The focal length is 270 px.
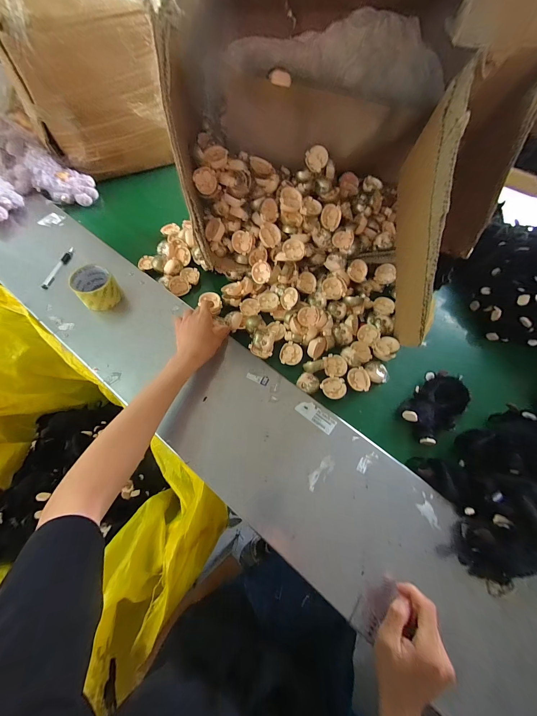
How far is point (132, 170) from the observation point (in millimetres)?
886

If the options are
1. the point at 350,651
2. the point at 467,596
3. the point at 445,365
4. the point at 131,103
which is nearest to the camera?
the point at 467,596

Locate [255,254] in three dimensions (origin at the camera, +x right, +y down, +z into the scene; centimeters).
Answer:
(-3.1, -23.6, 61.1)

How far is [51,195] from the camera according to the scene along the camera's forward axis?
76.7 centimetres

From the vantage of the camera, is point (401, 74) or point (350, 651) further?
point (401, 74)

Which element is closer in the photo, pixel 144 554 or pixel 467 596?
pixel 467 596

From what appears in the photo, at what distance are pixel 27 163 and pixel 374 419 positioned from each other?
1124 millimetres

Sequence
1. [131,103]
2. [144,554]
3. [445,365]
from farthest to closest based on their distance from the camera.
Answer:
[131,103]
[445,365]
[144,554]

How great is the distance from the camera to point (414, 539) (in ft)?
1.38

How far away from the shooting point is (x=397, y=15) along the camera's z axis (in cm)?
54.6

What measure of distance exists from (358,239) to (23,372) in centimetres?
88.9

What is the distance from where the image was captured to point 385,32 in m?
0.56

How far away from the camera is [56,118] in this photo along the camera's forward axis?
702 millimetres

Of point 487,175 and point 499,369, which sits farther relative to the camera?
point 499,369

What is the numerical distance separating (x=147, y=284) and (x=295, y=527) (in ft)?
1.96

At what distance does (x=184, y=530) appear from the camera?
485mm

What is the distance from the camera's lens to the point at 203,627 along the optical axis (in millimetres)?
411

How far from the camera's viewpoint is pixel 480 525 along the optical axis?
16.07 inches

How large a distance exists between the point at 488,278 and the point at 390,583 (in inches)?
27.43

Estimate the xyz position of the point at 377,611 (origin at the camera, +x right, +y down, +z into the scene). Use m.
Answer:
(0.153, 0.356, 0.376)

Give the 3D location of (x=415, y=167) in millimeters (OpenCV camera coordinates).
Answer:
(275, -355, 501)

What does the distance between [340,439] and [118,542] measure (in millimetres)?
496

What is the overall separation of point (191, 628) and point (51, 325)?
0.62 m
